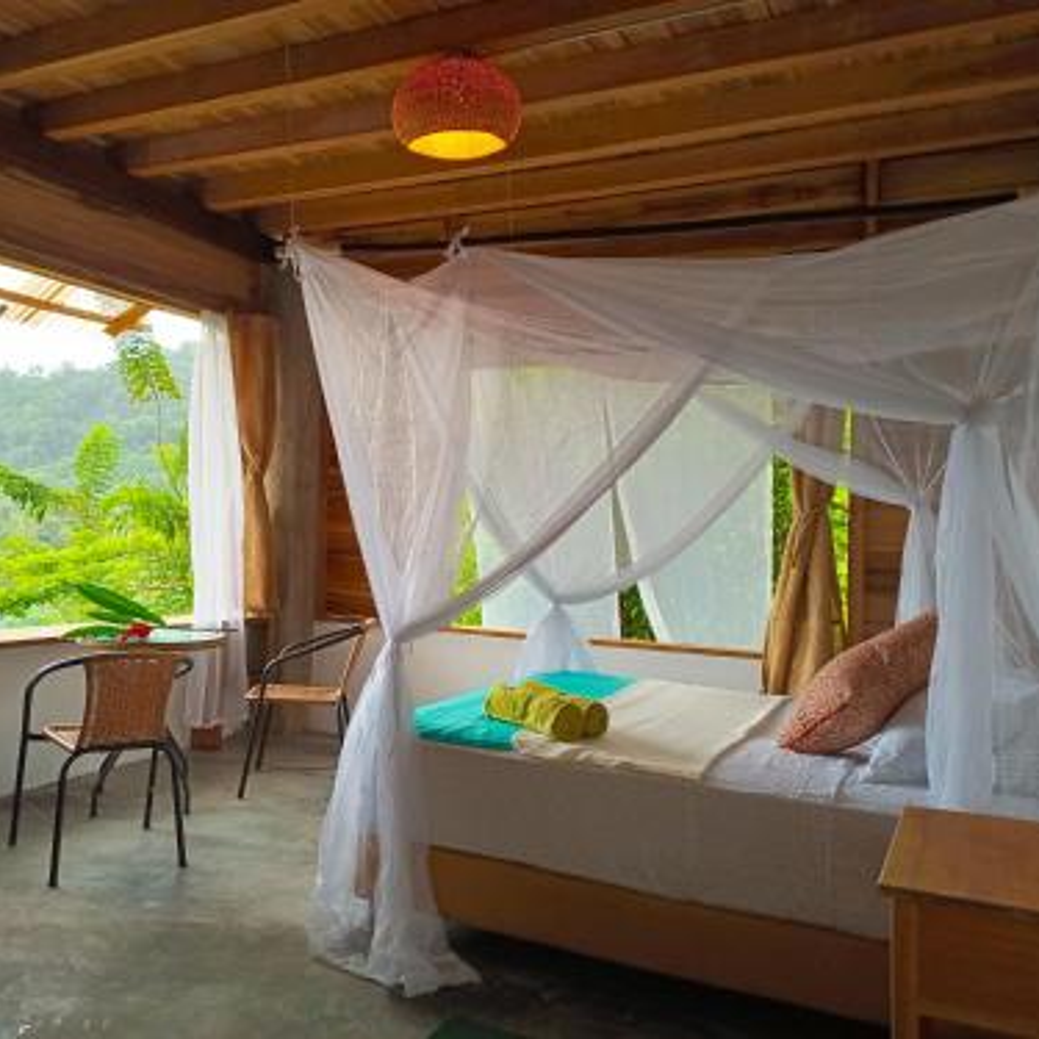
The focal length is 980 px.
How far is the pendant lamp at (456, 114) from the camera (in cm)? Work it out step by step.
Endpoints: (390, 108), (522, 108)
Real size ≈ 36.4 cm
Apparent size = 522 - 390 = 132 px
Depth = focal length * real size / apparent size = 980 * 36.4 / 132 = 270.2 cm
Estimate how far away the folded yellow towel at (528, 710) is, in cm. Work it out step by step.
Endpoints: (487, 692), (583, 724)
Real size ≈ 30.1 cm
Apparent size = sqrt((583 - 487)^2 + (724 - 692)^2) = 101 px
Depth = focal length * real size / apparent size = 980 * 30.1 / 101 = 292.1 cm
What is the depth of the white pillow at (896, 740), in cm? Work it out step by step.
Endpoints: (921, 691), (921, 786)
Real size ≈ 24.1 cm
Apparent size = 786 - 691 = 95 px
Depth = focal length * real size / apparent size = 980 * 24.1 / 95 = 248.6 cm
